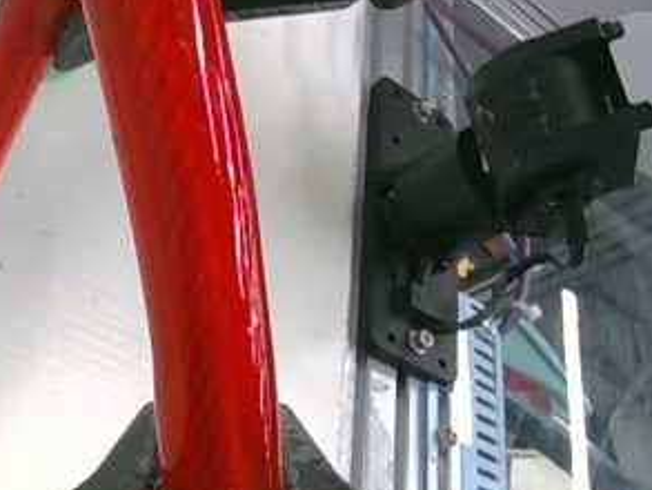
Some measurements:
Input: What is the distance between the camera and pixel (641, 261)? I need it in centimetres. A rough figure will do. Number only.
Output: 73
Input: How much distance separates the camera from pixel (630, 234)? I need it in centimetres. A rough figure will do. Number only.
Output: 74
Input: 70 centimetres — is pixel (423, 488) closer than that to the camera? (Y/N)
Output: Y
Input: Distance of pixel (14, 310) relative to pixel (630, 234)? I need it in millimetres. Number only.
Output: 549
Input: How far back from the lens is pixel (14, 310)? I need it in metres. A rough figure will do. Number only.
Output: 0.33
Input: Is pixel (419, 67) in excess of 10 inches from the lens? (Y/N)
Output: Y
